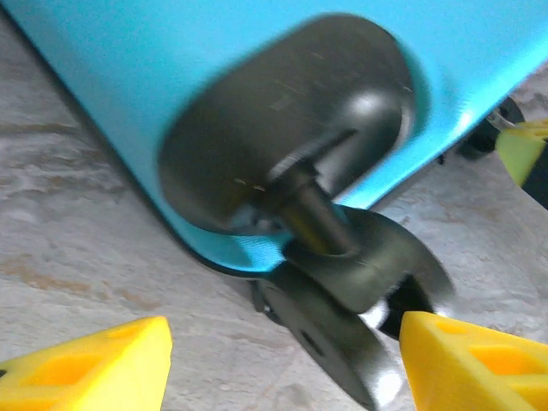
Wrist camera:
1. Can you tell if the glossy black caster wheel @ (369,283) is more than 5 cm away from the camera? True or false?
true
